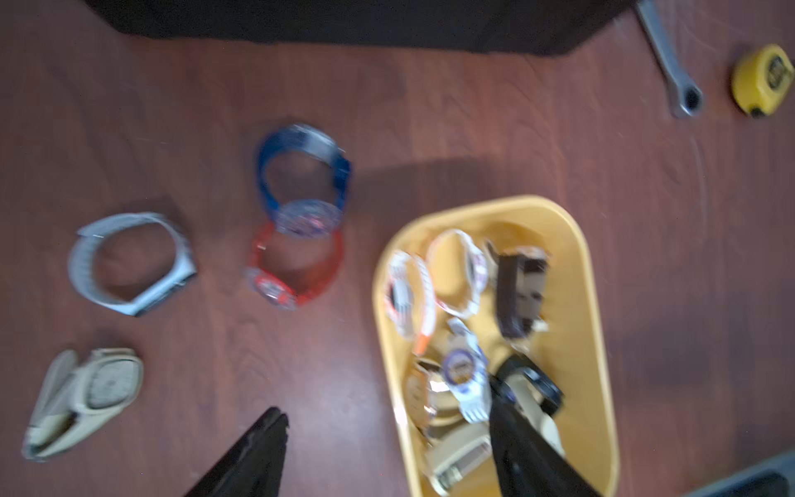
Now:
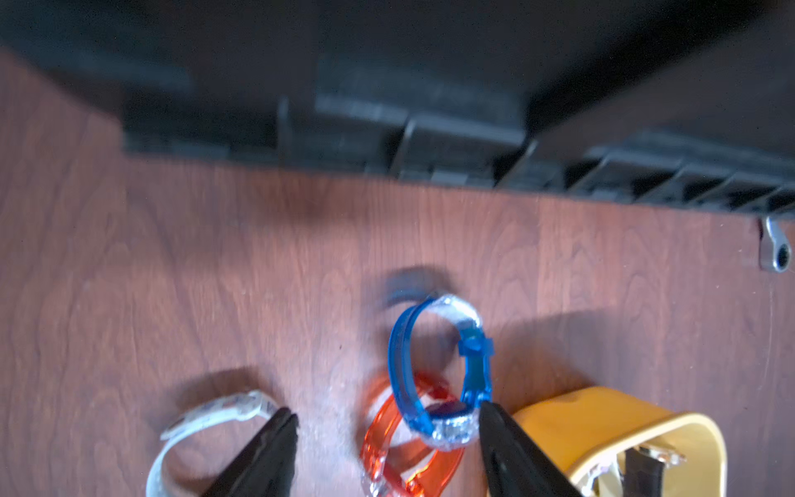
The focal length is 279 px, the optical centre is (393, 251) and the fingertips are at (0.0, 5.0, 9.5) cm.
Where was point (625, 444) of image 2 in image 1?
[459, 215]
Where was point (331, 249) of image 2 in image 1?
[210, 107]
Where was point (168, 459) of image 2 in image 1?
[95, 267]
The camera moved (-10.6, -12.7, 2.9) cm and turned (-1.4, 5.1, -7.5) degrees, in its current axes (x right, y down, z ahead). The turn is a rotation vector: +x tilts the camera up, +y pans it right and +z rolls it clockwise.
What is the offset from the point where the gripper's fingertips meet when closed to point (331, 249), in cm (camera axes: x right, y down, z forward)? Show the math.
Match in image 1: (210, 107)
Lens distortion: small
Without the rotation = (210, 107) rotated by (1.4, -5.1, 7.5) degrees = (192, 62)
Disparity in y = 62 - 249 = -187 px
Pixels from centre = 62 - 251 = -189 px
Depth = (focal length × move down - pixels from centre × move ahead) / disparity = (279 × (-12.7) - (-189) × 2.9) / (-187) = (-3543.3 - (-548.1)) / (-187) = -2995.2 / (-187) = 16.0 cm
Right of the camera = (x - centre x) × depth / focal length = (331 - 393) × 16.0 / 279 = -3.6 cm
Down from the camera = (y - centre y) × depth / focal length = (249 - 251) × 16.0 / 279 = -0.1 cm
From the fingertips = (right, down, depth) - fingertips = (-3.6, -0.1, 16.0) - (0.0, 5.0, 9.5) = (-3.6, -5.1, 6.5) cm
Between the fingers? no
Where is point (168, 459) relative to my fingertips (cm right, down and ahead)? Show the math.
Match in image 1: (95, 267)
Lens distortion: small
Without the rotation = (95, 267) rotated by (1.4, -5.1, 7.5) degrees = (37, 216)
Disparity in y = 216 - 459 = -243 px
Pixels from centre = 216 - 251 = -35 px
Depth = (focal length × move down - pixels from centre × move ahead) / disparity = (279 × (-12.7) - (-35) × 2.9) / (-243) = (-3543.3 - (-101.5)) / (-243) = -3441.8 / (-243) = 14.2 cm
Right of the camera ≈ -11.5 cm
Down from the camera ≈ 10.0 cm
From the fingertips = (right, down, depth) - fingertips = (-11.5, 10.0, 14.2) - (0.0, 5.0, 9.5) = (-11.5, 5.0, 4.7) cm
Between the fingers? no
